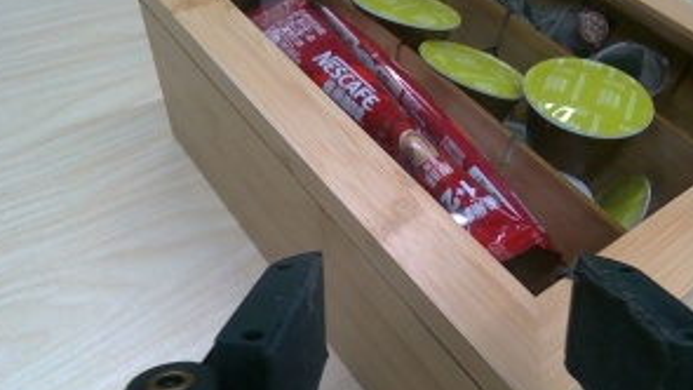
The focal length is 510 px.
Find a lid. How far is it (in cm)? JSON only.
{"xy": [590, 99], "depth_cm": 20.2}
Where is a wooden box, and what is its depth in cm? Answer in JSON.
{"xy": [445, 320], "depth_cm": 12.8}
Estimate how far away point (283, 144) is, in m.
0.159
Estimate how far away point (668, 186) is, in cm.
21.9
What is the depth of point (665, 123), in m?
0.212
